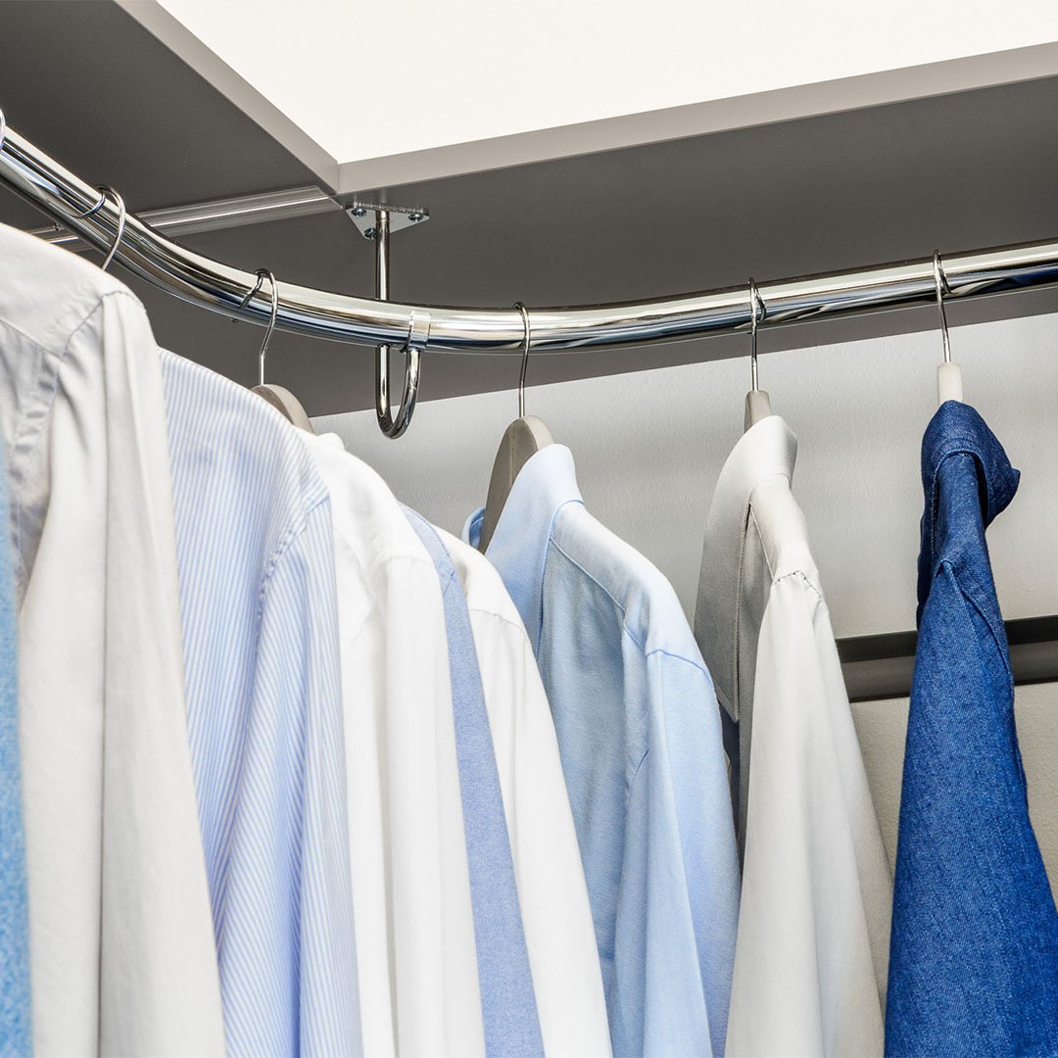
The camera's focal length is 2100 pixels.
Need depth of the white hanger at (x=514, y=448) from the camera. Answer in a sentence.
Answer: The white hanger at (x=514, y=448) has a depth from the camera of 120.6 cm.
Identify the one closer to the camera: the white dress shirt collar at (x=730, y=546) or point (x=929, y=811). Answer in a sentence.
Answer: Looking at the white dress shirt collar at (x=730, y=546) and point (x=929, y=811), the camera sits closer to point (x=929, y=811).
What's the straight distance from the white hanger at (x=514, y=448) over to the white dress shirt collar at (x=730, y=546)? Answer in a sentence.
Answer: A straight line from the white hanger at (x=514, y=448) to the white dress shirt collar at (x=730, y=546) would be 14.0 cm long.
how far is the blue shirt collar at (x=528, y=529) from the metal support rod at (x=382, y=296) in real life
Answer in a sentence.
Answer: The 3D distance between the metal support rod at (x=382, y=296) and the blue shirt collar at (x=528, y=529) comes to 18.2 cm.
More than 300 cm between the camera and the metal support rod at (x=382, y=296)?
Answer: Nope
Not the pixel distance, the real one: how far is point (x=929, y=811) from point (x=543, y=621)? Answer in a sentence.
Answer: The Euclidean distance from point (x=929, y=811) to point (x=543, y=621) measures 27.8 cm.
